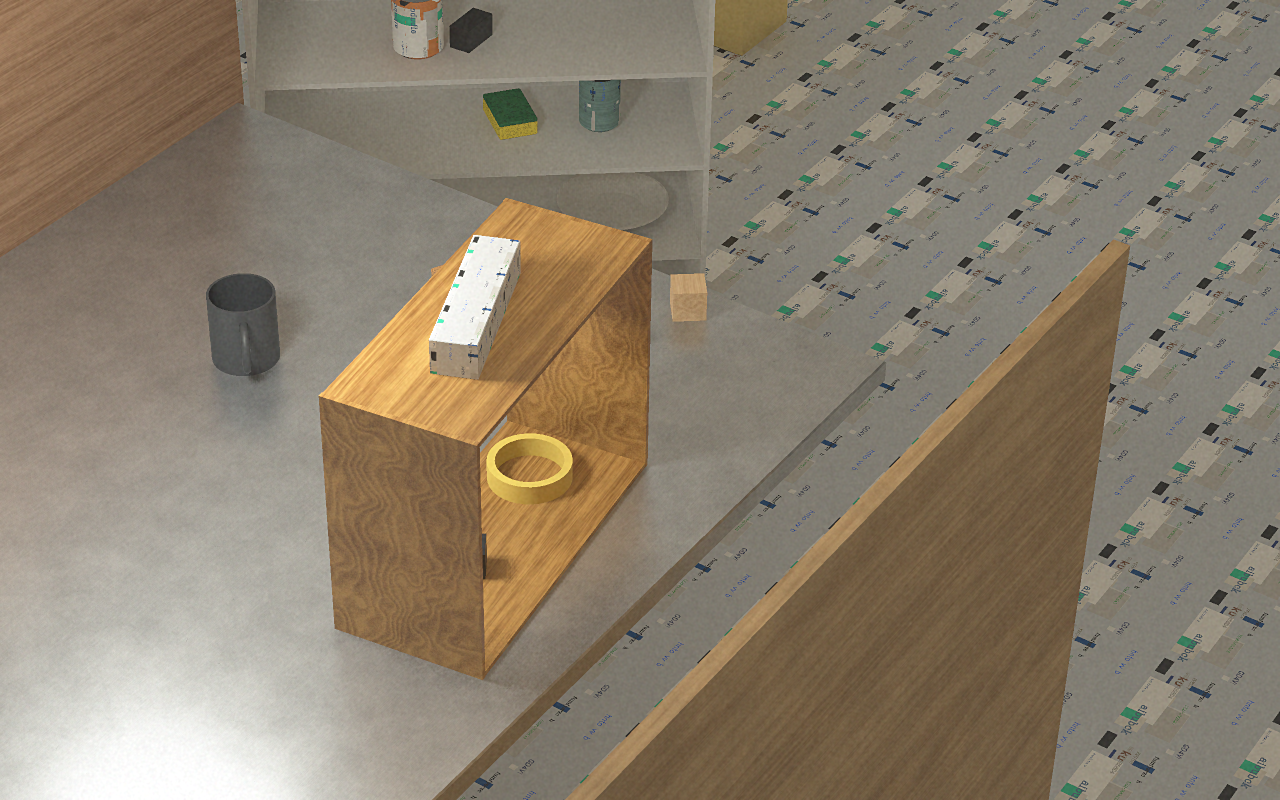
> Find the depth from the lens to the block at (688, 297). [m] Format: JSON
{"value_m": 3.30}
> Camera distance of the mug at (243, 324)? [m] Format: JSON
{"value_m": 3.17}
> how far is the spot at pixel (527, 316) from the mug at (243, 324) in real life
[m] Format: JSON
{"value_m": 0.49}
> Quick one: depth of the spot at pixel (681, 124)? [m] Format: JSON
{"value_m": 4.28}
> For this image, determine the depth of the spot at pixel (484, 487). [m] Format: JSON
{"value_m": 3.06}
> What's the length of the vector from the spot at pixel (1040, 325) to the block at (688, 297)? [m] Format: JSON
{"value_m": 0.56}
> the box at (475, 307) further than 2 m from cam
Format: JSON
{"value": true}
